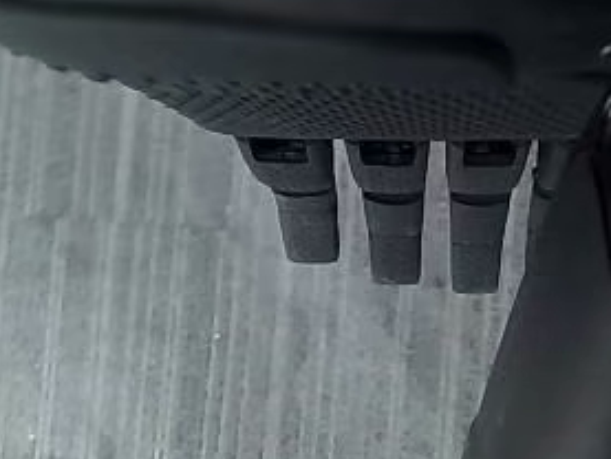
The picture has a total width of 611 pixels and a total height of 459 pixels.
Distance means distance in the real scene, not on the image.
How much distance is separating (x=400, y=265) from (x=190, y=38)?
0.118m

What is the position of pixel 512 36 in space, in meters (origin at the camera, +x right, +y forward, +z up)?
(0.018, 0.058, 0.017)

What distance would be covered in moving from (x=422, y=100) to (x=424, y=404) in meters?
0.536

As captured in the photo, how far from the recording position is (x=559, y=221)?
2.51 inches

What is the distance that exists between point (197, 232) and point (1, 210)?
0.184 metres

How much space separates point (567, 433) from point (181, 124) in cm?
61.6

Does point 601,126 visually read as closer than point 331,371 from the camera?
Yes

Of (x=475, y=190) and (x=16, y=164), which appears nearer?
(x=475, y=190)

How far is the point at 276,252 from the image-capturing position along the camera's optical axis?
0.620 m

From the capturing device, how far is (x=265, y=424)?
2.012 ft

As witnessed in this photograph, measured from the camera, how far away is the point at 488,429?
3.07 inches

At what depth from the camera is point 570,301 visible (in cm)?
6.0

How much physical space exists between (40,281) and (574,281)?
672 millimetres

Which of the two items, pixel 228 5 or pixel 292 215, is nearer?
pixel 228 5

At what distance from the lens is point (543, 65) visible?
0.062 meters

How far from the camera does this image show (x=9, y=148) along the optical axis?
69.8cm

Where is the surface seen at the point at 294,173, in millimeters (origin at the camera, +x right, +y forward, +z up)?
(-1, 119, 10)

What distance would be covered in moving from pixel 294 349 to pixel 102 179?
0.235 m

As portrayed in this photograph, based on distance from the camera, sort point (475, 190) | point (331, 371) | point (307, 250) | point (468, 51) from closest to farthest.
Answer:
point (468, 51), point (475, 190), point (307, 250), point (331, 371)

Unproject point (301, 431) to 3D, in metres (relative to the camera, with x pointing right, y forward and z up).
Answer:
(-0.002, 0.604, -0.180)

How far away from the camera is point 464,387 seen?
564 millimetres

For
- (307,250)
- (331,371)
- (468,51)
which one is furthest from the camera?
(331,371)

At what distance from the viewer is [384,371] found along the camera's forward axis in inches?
23.06
